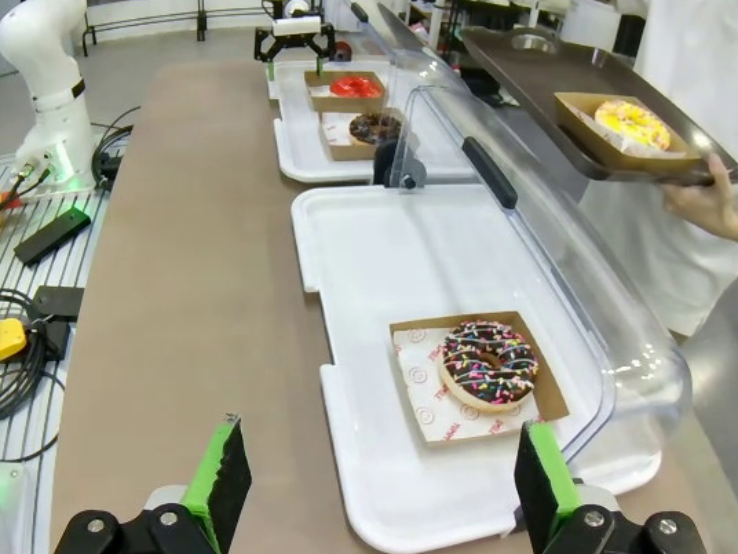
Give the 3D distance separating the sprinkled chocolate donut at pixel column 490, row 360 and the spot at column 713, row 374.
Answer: 181.7cm.
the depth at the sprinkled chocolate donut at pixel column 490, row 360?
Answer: 44.5cm.
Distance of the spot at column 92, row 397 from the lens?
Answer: 41.6cm.
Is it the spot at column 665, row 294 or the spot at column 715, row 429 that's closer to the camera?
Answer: The spot at column 665, row 294.
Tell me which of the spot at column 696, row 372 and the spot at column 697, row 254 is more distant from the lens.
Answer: The spot at column 696, row 372.
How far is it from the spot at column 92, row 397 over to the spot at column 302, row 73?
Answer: 77.8cm.
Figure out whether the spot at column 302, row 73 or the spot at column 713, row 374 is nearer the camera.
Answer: The spot at column 302, row 73.
